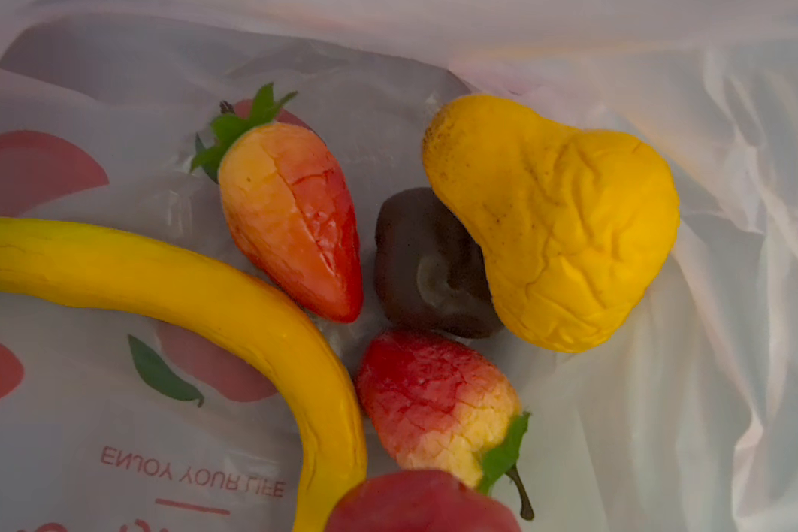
Input: Which vertical edge of the frame is the closest one to the banana, right or left?
Output: left
Input: Sweeping a ruler's edge bottom-to-top across the picture, which object does it meet first, the red strawberry @ column 440, row 401 or the banana?
Output: the red strawberry
Input: If the image were flipped so that up becomes down, which side of the red strawberry @ column 440, row 401 would the fruit @ column 566, row 201 be on, left or right?
Output: right
Input: Suppose the image is cut in two down the middle and only the left piece is saved. Is the fruit @ column 566, row 201 in the saved piece?
Output: no
Input: Suppose the red strawberry @ column 440, row 401 was accidentally set down in the banana's spot. To return it, should it go left or right in this view?
Output: right
Input: If the image is revealed gradually from the bottom up, which of the red strawberry @ column 440, row 401 or the banana appears last?
Output: the banana
